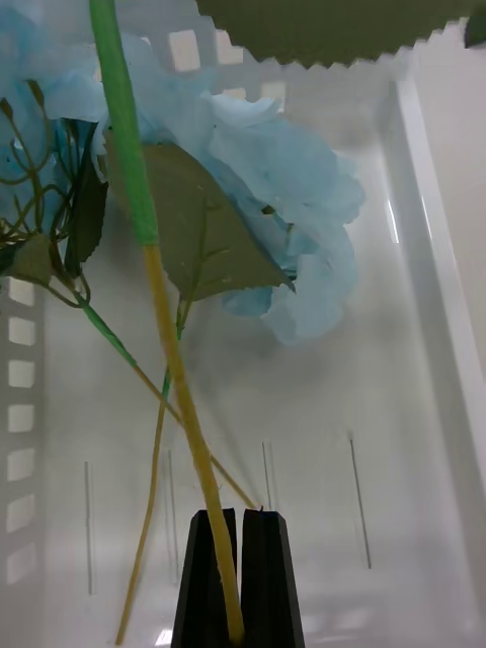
Input: what's the real distance the spot at (91, 510) to the spot at (453, 521)
No need to be exact.
Output: 20 cm
Input: what's the real distance the spot at (281, 490) to the spot at (326, 530)
No need to be exact.
Output: 3 cm
Input: what's the real distance the spot at (398, 237) to the spot at (404, 292)
No need to be exact.
Output: 4 cm
Input: Give me the range from the camera to the spot at (281, 490). No need to be exact.
Output: 23 cm
Input: In this picture, how far from the camera is the spot at (453, 521)? No need to be exact.
Output: 22 cm
Input: Tell me the distance from the viewpoint to the spot at (91, 510). No need to be exact.
Output: 23 cm
